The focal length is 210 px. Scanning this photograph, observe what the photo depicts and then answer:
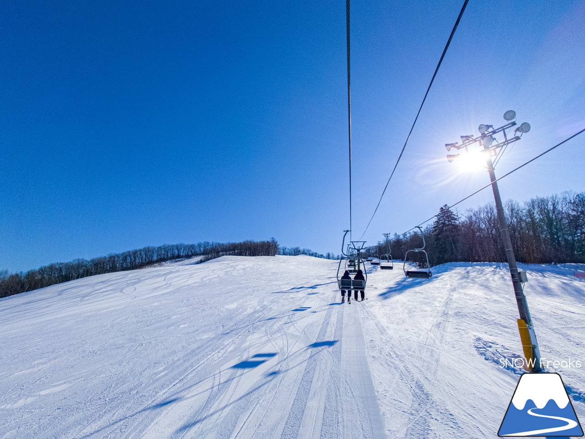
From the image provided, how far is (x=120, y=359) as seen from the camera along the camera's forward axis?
5.67 metres

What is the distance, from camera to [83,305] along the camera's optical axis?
14.0 metres

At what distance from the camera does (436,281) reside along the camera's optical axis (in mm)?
17147

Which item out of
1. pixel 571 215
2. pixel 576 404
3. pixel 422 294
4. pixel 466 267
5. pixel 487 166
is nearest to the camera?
pixel 576 404

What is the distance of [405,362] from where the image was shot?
501cm

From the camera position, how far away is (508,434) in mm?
2947

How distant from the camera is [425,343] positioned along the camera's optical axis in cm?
615

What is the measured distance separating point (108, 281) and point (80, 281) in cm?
783

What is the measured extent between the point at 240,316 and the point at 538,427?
8973 mm

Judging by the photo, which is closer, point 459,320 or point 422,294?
point 459,320

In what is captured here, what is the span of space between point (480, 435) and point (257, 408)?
3.38 metres

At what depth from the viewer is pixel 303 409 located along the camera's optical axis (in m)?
3.51

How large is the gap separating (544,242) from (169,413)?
43.1 metres

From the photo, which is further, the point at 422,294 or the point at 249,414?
the point at 422,294

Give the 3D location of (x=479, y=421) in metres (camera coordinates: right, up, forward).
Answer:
(2.91, -3.16, 3.18)

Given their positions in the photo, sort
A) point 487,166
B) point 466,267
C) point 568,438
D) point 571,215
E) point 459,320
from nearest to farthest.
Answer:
point 568,438, point 487,166, point 459,320, point 466,267, point 571,215

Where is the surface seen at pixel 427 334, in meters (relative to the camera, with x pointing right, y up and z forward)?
(4.46, -3.85, 6.78)

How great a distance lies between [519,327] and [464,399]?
2595 millimetres

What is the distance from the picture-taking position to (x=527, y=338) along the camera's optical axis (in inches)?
184

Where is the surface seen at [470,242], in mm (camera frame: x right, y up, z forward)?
(29390, -4041, 33982)

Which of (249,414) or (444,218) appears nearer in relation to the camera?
(249,414)

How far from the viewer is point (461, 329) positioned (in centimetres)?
720

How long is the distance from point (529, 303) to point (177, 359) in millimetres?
15778
